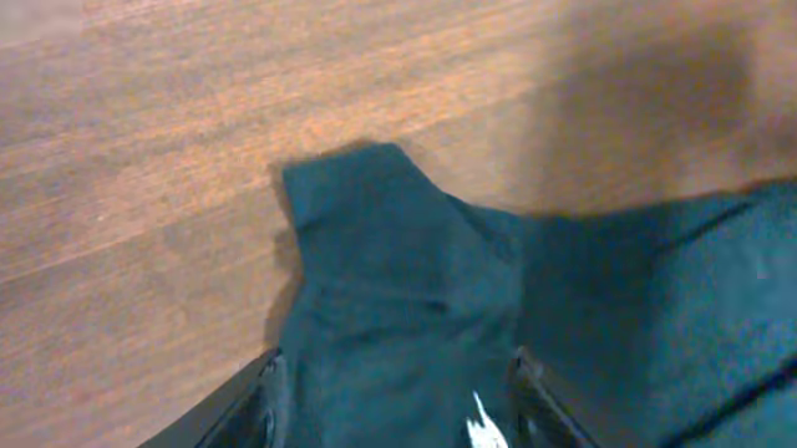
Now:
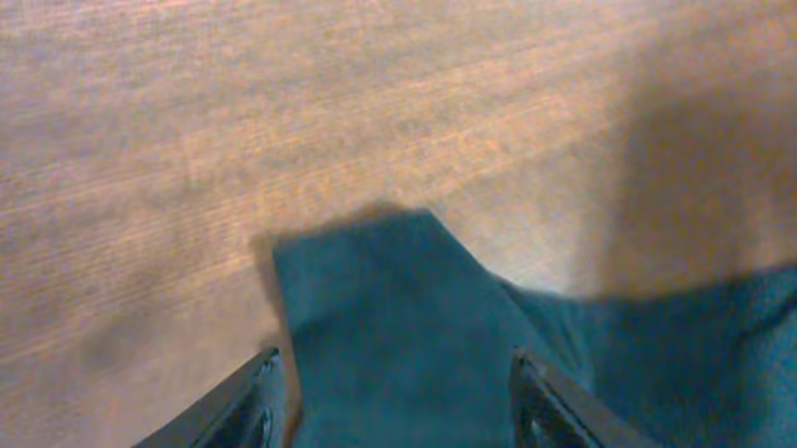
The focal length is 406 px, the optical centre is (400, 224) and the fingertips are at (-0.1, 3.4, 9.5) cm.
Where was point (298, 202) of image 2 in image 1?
[301, 139]
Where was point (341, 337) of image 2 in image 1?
[332, 234]
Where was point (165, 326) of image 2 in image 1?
[210, 224]
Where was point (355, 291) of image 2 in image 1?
[342, 202]
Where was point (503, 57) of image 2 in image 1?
[465, 25]
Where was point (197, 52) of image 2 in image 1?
[224, 31]
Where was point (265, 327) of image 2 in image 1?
[279, 226]
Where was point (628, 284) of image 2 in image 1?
[564, 204]
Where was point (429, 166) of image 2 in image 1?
[400, 112]
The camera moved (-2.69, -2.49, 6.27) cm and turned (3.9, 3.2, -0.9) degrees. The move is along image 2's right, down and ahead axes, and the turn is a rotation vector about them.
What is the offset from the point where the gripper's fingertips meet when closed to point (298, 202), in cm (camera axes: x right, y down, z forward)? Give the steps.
In image 1: (301, 139)
Lens distortion: small
Corrected for the turn = (301, 139) rotated by (-3.9, -3.2, 0.9) degrees = (279, 165)
Shift in y = 165 - 202 = -37 px
Pixels from centre = 165 - 224 = -59 px
Depth = (focal length × move down - pixels from centre × move ahead) / shift = (406 × (-2.49) - (-59) × 6.27) / (-37) = (-1010.94 - (-369.93)) / (-37) = -641.01 / (-37) = 17.3 cm
Right of the camera = (x - centre x) × depth / focal length = (298 - 400) × 17.3 / 406 = -4.3 cm
Down from the camera = (y - centre y) × depth / focal length = (202 - 224) × 17.3 / 406 = -0.9 cm
Offset = (right, down, depth) - fingertips = (-4.3, -0.9, 17.3) - (-0.1, 3.4, 9.5) = (-4.2, -4.3, 7.8) cm
Between the fingers? no
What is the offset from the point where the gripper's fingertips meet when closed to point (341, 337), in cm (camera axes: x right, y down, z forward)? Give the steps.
In image 1: (332, 234)
Lens distortion: small
Corrected for the turn = (332, 234) rotated by (-3.9, -3.2, 0.9) degrees = (308, 261)
Shift in y = 261 - 337 = -76 px
Pixels from centre = 261 - 224 = 37 px
Depth = (focal length × move down - pixels from centre × move ahead) / shift = (406 × (-2.49) - 37 × 6.27) / (-76) = (-1010.94 - 231.99) / (-76) = -1242.93 / (-76) = 16.4 cm
Right of the camera = (x - centre x) × depth / focal length = (341 - 400) × 16.4 / 406 = -2.4 cm
Down from the camera = (y - centre y) × depth / focal length = (337 - 224) × 16.4 / 406 = 4.6 cm
Offset = (right, down, depth) - fingertips = (-2.4, 4.6, 16.4) - (-0.1, 3.4, 9.5) = (-2.3, 1.2, 6.9) cm
Between the fingers? no
